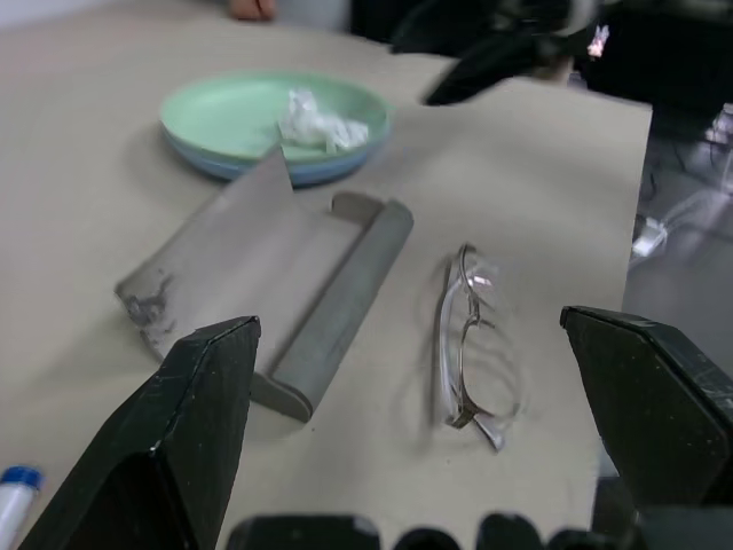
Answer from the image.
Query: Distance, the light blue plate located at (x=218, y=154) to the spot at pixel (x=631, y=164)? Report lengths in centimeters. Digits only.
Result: 37
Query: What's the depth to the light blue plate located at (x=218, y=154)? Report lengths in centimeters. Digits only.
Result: 32
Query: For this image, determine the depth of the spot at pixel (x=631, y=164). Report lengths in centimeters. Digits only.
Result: 42
